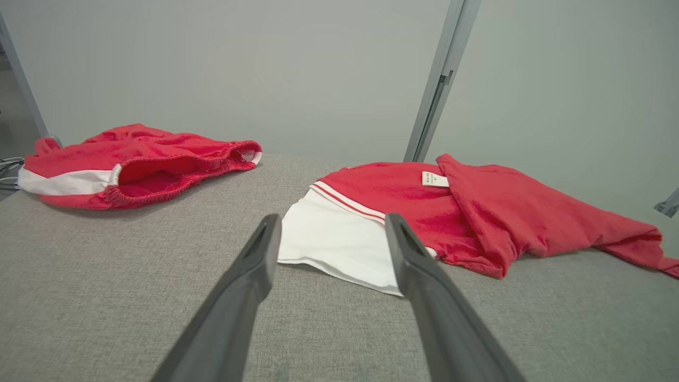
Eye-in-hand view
The spot at (253, 191) has a depth from the camera of 31 centimetres.
Between the spot at (485, 239) and the spot at (559, 171), the one closer to the camera is the spot at (485, 239).
The spot at (364, 226) lies at roughly 26 centimetres from the camera.
